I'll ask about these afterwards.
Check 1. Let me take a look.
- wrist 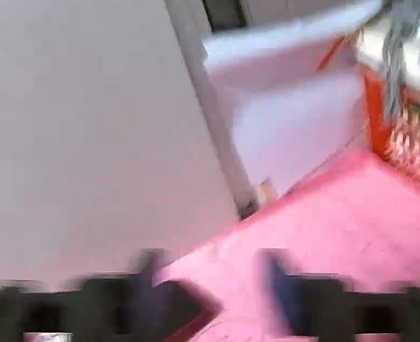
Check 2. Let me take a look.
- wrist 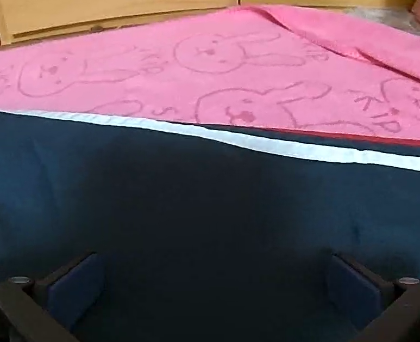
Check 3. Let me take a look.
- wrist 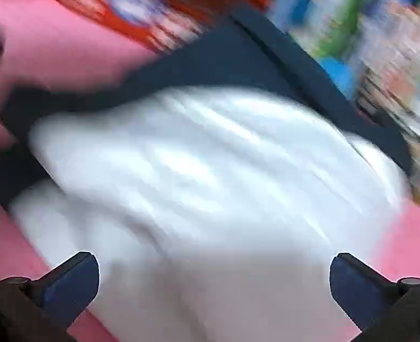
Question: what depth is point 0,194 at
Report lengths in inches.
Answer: 8.5 inches

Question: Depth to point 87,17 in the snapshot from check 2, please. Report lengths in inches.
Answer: 14.2 inches

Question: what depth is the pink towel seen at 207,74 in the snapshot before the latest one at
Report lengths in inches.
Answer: 11.2 inches

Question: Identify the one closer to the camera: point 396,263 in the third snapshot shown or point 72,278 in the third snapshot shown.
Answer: point 72,278 in the third snapshot shown

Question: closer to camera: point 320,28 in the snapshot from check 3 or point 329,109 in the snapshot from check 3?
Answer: point 329,109 in the snapshot from check 3

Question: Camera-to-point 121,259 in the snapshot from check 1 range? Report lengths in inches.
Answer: 17.5 inches

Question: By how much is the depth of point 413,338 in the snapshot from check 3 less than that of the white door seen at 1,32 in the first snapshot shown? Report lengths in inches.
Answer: 9.6 inches

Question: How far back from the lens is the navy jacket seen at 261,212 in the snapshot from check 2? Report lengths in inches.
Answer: 6.4 inches

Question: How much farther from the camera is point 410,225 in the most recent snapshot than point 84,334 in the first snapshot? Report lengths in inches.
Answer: 13.1 inches

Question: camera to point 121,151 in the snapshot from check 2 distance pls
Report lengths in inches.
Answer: 7.2 inches

